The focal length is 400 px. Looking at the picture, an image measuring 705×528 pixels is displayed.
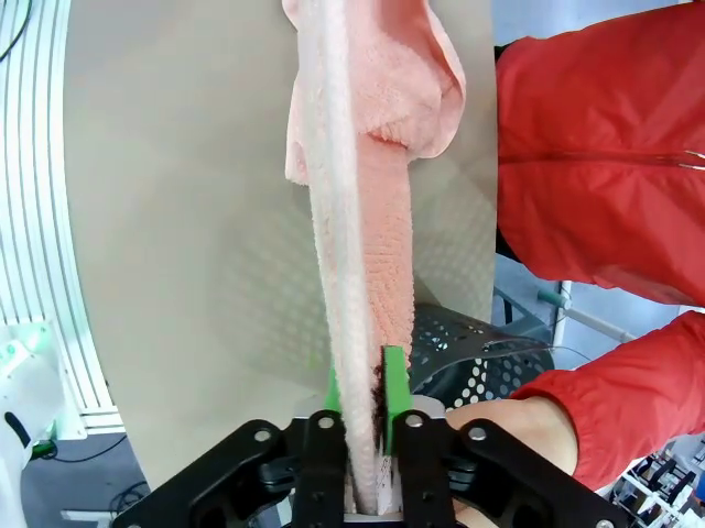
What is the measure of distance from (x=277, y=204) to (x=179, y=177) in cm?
12.7

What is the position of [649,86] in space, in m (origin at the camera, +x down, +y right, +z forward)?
(-0.197, 0.315, 0.306)

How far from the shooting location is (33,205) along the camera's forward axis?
49.4 cm

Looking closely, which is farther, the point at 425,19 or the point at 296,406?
the point at 296,406

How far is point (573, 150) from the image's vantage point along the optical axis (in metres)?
0.419

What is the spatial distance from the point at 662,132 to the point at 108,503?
221.3 centimetres

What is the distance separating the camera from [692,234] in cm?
30.0

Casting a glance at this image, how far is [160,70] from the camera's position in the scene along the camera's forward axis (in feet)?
1.305

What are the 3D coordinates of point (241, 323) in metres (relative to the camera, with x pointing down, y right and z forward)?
(0.069, -0.147, 0.510)

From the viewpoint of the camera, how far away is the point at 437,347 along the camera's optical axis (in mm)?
417

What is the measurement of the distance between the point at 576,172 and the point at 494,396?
345 mm

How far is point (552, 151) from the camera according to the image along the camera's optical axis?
0.457 meters

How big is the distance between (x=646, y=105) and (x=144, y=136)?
570 mm

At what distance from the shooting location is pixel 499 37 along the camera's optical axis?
4.685 ft

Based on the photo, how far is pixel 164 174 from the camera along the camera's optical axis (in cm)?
43.3

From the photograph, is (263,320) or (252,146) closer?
(252,146)

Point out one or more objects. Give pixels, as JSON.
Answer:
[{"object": "towel", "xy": [364, 275]}]

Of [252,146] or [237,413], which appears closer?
[252,146]
